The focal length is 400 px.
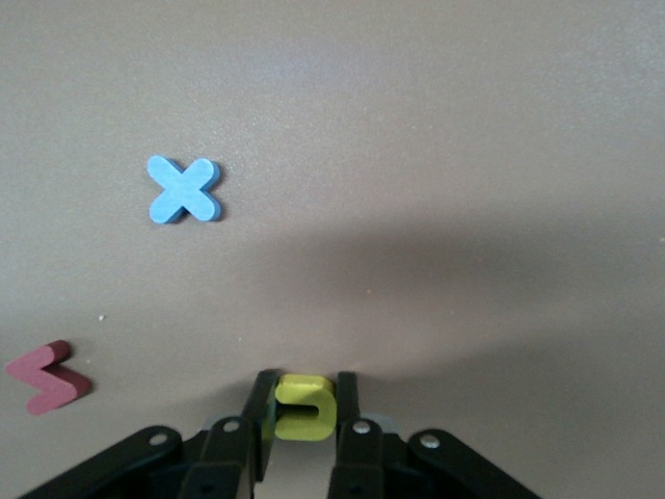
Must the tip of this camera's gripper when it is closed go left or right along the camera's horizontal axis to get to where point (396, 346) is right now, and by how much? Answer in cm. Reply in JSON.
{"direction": "right", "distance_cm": 3.4}

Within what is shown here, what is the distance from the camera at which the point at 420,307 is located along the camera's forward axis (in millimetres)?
152

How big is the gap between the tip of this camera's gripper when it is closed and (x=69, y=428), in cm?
10.0

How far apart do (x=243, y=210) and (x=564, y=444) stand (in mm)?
154

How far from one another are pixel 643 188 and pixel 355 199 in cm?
10.4

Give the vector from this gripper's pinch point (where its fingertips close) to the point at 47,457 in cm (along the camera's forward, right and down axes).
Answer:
(0.3, -10.9, 2.7)

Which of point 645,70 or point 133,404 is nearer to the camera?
point 645,70

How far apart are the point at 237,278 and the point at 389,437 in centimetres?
7.8

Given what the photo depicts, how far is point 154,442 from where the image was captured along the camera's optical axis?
108mm

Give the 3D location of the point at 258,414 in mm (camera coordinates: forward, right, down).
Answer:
(127, -24, 52)

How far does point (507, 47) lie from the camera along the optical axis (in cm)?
14.1

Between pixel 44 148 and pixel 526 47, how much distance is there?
18.2 centimetres

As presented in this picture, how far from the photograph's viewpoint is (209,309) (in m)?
0.156

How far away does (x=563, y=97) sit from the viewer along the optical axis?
142mm

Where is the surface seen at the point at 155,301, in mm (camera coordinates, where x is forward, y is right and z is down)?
(157, -70, 20)

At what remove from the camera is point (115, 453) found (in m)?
0.105

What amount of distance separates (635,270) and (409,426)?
0.338 feet

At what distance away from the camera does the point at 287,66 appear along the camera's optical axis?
0.145m

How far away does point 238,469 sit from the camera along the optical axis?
9.3cm

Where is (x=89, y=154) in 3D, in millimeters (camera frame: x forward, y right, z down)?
(152, -93, -37)

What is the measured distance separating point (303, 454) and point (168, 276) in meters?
0.089

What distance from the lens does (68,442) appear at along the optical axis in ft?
0.543

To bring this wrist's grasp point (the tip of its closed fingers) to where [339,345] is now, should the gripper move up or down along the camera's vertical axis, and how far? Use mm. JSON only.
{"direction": "up", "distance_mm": 23}
